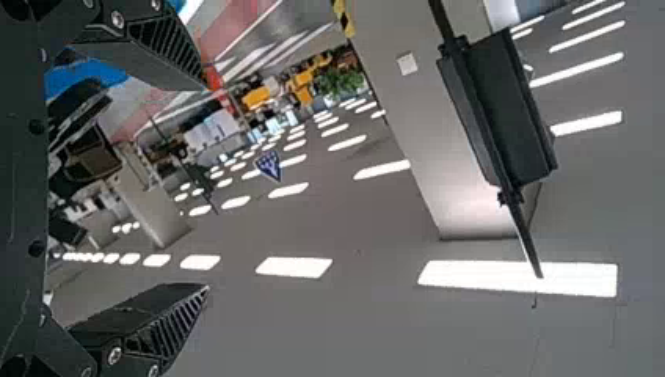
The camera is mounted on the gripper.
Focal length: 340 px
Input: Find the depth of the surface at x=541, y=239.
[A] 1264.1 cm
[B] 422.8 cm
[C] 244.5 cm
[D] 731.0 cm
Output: [C] 244.5 cm
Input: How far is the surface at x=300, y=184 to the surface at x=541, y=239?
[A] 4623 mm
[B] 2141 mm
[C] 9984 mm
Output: [A] 4623 mm
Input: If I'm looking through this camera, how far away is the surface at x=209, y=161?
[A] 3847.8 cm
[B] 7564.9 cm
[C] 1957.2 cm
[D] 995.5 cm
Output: [D] 995.5 cm
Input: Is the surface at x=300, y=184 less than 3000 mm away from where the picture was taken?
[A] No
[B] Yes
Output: [A] No
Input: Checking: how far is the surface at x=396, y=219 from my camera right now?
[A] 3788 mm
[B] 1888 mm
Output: [A] 3788 mm
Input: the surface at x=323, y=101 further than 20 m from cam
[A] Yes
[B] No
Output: [B] No
